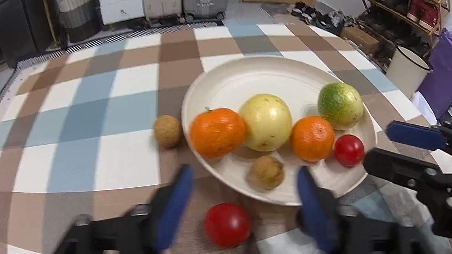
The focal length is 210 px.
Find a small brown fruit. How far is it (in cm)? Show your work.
Pixel: (266, 172)
Opposite edges: (253, 184), (280, 162)
Span in pixels = √((280 − 253)² + (184 − 162)²) = 35 px
True span ≈ 2.8 cm
Depth = focal length × true span ÷ span in pixels = 210 × 2.8 ÷ 35 = 16.8 cm
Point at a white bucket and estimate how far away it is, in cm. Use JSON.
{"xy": [406, 68], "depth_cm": 87.6}
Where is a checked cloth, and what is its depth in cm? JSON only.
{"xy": [78, 118], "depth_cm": 20.2}
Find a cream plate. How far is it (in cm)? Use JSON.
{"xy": [250, 77], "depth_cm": 26.7}
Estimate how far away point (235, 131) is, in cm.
14.7
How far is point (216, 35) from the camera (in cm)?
36.8
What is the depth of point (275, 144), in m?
0.169
